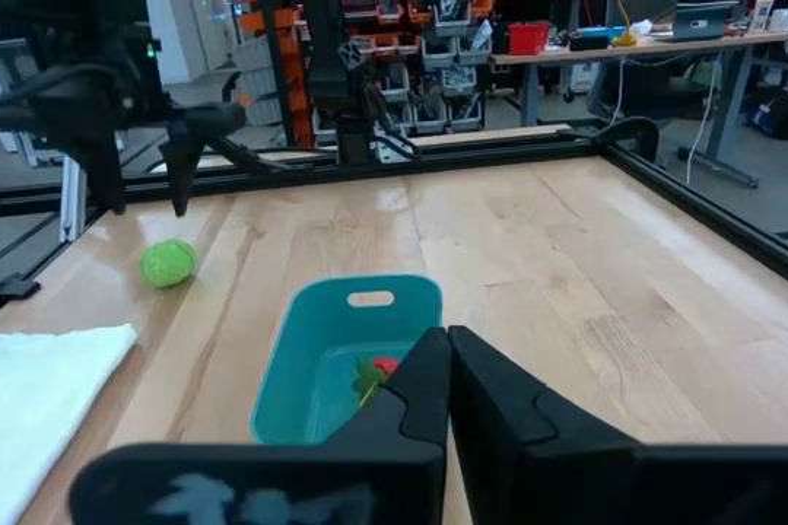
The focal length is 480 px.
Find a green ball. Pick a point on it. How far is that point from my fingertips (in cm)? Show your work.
Where the fingertips would meet: pixel (444, 345), depth: about 10.9 cm
Green ball: pixel (168, 260), depth: about 45.9 cm
Forward = object depth - fingertip depth = 45.9 - 10.9 = 35.0 cm
Right of the fingertips: about -23.4 cm
Down from the fingertips: about -2.3 cm
Total distance = sqrt(forward^2 + right^2 + down^2) = sqrt(35.0^2 + (-23.4)^2 + (-2.3)^2) = 42.2 cm
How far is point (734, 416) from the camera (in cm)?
29.2
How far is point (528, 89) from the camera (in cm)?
275.8
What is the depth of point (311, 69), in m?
0.62
